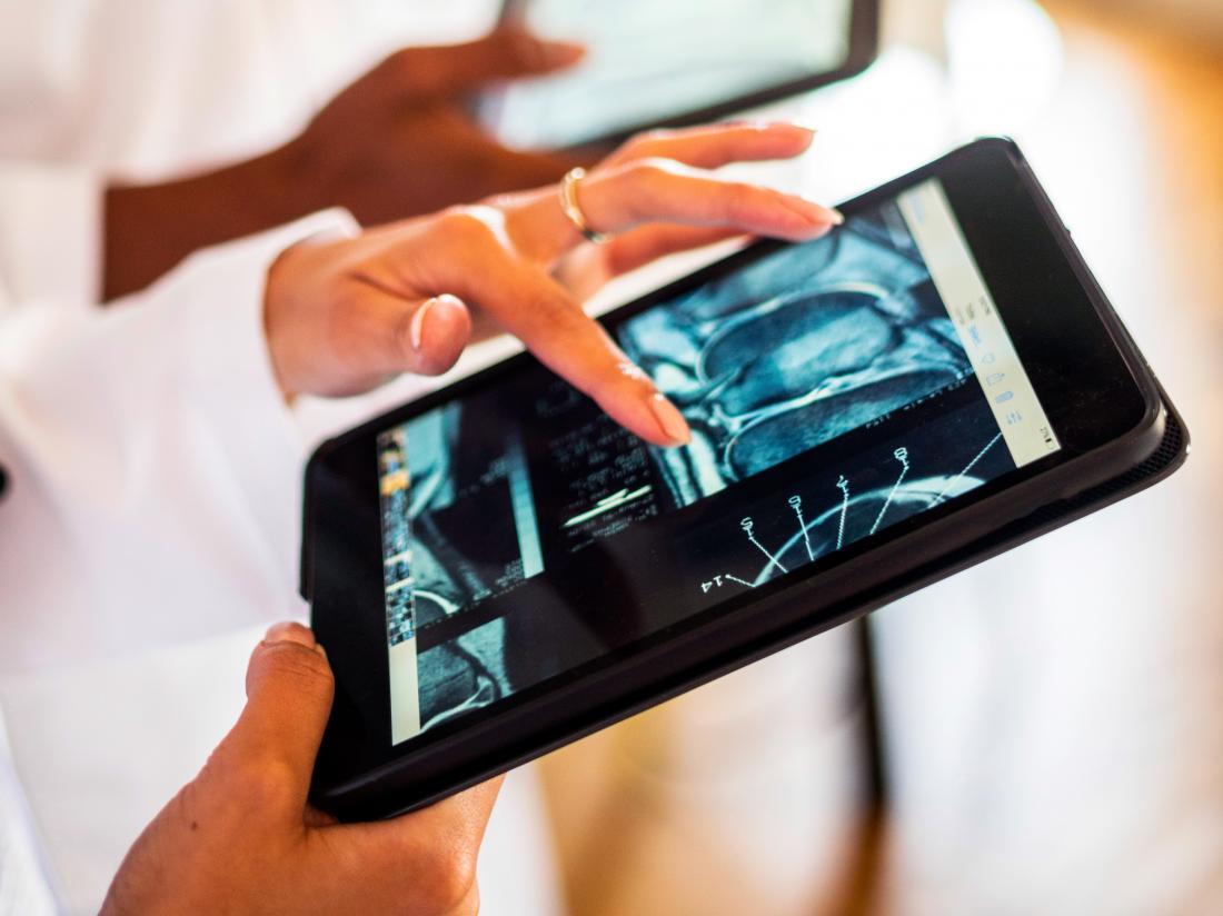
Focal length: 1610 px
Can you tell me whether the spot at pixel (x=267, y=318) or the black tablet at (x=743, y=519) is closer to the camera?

Of the spot at pixel (x=267, y=318) and the black tablet at (x=743, y=519), the lower depth value goes to the black tablet at (x=743, y=519).

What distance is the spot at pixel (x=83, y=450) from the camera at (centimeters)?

Along the camera's viewing axis, the spot at pixel (x=83, y=450) is 48.2 cm out.

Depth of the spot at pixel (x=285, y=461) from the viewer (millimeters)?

The spot at pixel (x=285, y=461) is at a depth of 476 mm.

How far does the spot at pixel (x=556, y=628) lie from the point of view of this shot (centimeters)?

The z-distance from the camera to the spot at pixel (x=556, y=628) is 36.4 cm.

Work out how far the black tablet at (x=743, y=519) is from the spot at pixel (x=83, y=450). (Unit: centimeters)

The Euclidean distance from the black tablet at (x=743, y=519) to the spot at pixel (x=83, y=450) measures 22.3 cm.

